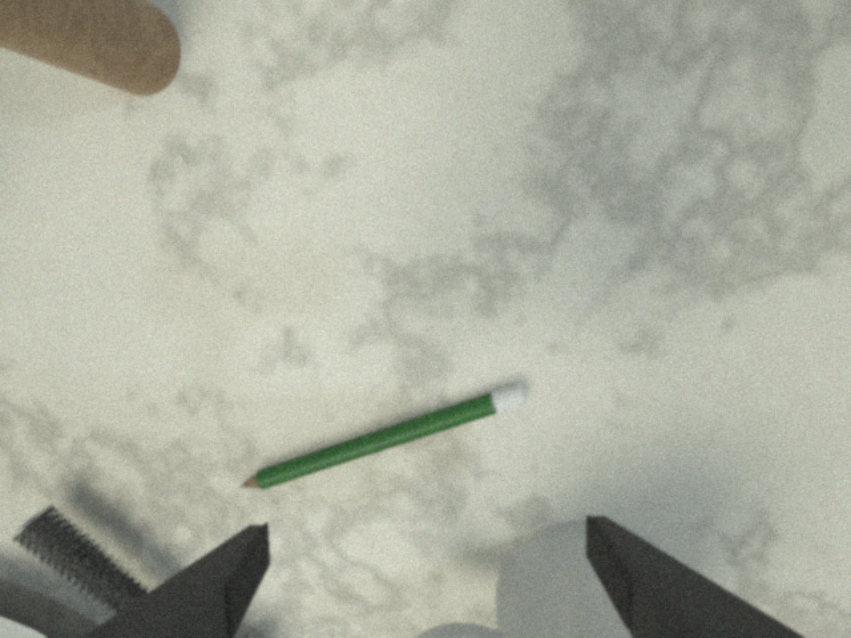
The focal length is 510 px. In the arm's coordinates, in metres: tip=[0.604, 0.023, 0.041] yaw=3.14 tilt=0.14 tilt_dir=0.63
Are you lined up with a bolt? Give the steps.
Bolt: pixel (80, 560)
Spot straight below the gripper: (446, 420)
Gap right in the picture ≈ -0.132 m
Gap up in the picture ≈ -0.051 m
Picture right, in the arm's axes = (cos(yaw), sin(yaw)) = (cos(3.14), sin(3.14)) = (-1.000, 0.002)
Picture up, in the arm's axes = (-sin(yaw), cos(yaw)) = (-0.002, -1.000)
Move = gap right · picture right + gap up · picture up = -0.132 · (-1.000, 0.002) + (-0.051) · (-0.002, -1.000) = (0.132, 0.051) m
Target = tip + move = (0.604, 0.023) + (0.132, 0.051) = (0.736, 0.074) m
Length of the move = √(0.132² + 0.051²) = 0.142 m
Lined up (within 0.02 m)? 0.142 ≥ 0.02, so no
